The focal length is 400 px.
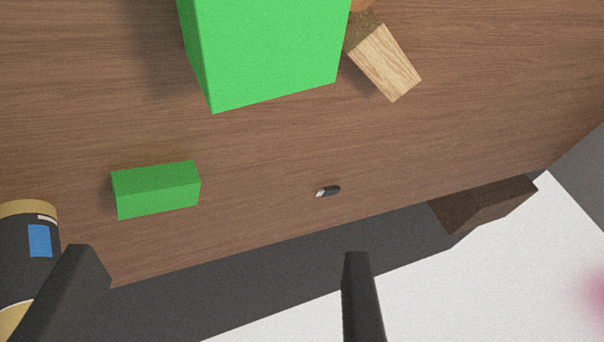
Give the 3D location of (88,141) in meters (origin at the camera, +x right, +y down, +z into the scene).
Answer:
(-0.182, -0.025, 0.340)

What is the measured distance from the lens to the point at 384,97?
477 millimetres

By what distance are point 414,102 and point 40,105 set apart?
0.405 m

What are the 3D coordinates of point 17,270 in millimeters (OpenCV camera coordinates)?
(-232, 81, 325)

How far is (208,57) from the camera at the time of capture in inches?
9.29

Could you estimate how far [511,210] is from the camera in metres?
2.011

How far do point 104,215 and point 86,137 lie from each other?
12.8 centimetres

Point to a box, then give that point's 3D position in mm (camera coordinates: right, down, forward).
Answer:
(261, 47), at (-25, -77, 247)

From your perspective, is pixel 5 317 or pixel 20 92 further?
pixel 5 317

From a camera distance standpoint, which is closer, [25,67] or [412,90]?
[25,67]

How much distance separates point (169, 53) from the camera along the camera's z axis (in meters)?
0.304

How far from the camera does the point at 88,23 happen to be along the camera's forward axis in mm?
260

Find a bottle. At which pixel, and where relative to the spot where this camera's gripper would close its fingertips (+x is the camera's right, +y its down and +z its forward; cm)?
(25, 256), offset (-20.7, 4.3, 21.2)

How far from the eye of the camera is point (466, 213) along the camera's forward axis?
1.791 meters

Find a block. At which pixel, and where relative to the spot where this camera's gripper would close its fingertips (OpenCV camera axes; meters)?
(154,189), offset (-0.118, -0.012, 0.263)

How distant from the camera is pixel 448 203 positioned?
1.872 metres

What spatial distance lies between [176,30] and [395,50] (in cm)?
18.9

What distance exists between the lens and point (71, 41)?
265mm

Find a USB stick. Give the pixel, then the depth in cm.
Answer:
(328,191), 60.0 cm

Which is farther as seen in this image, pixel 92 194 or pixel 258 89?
pixel 92 194

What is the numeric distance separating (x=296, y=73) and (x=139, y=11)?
4.45 inches
